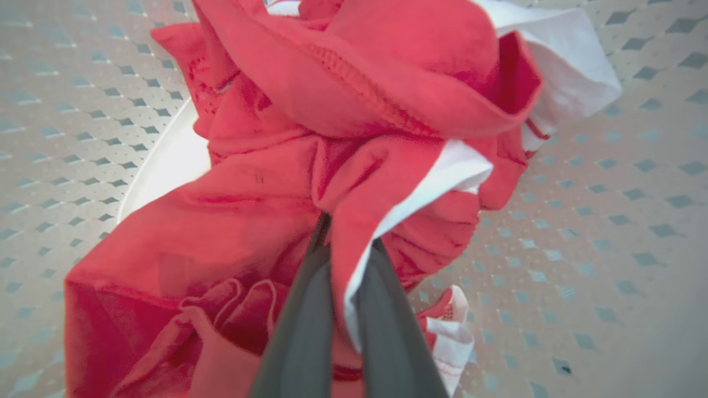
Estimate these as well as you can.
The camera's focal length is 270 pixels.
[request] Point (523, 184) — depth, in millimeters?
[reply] 150 millimeters
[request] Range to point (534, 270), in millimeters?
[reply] 127 millimeters
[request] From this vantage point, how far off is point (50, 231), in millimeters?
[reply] 127 millimeters
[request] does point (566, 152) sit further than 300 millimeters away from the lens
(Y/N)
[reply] N
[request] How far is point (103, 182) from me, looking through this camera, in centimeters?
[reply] 14.5 centimeters
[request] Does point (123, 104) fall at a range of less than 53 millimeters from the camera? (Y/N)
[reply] N
